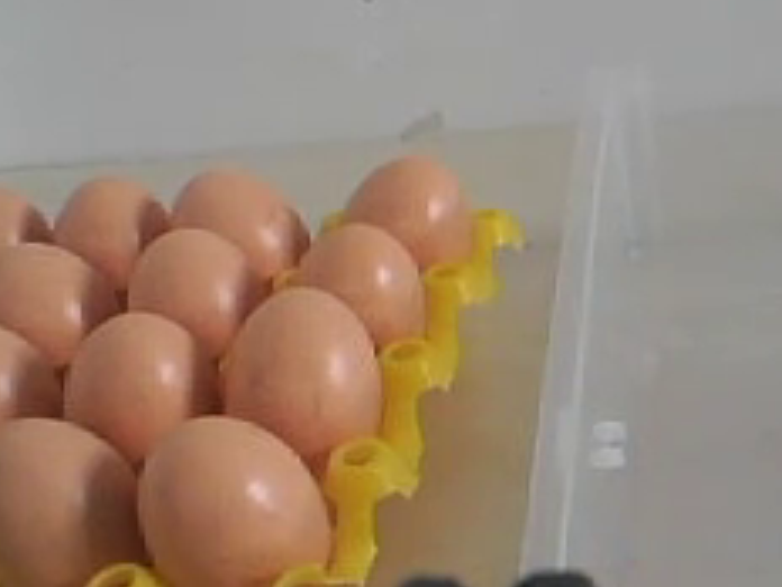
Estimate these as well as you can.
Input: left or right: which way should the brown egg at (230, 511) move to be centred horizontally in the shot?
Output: Right.
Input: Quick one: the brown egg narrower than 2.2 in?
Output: Yep.
